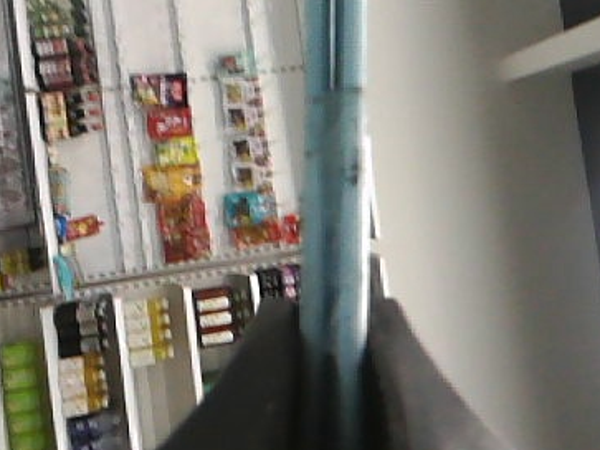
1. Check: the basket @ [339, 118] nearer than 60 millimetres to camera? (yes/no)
No
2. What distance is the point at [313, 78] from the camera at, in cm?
11.5 centimetres or so.
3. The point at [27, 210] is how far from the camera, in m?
About 1.499 metres.
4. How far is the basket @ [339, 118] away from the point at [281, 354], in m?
Estimated: 0.035 metres.
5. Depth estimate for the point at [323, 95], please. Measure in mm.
The point at [323, 95] sits about 113 millimetres away.
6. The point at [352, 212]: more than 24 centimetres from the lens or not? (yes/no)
No
